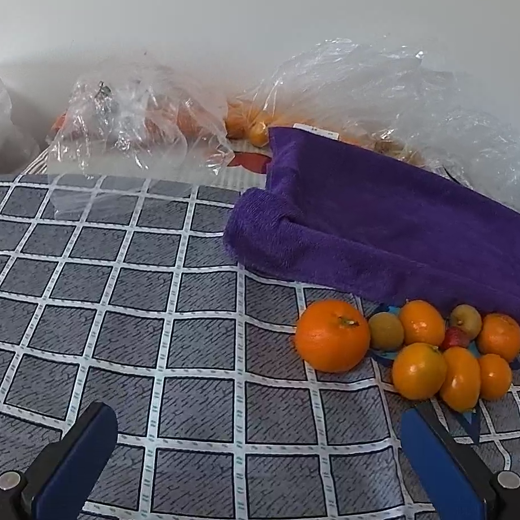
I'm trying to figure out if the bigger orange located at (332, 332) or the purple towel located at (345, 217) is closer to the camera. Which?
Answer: the bigger orange
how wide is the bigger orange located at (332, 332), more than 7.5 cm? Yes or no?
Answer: no
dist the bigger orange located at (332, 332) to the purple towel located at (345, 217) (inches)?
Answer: 6.4 in
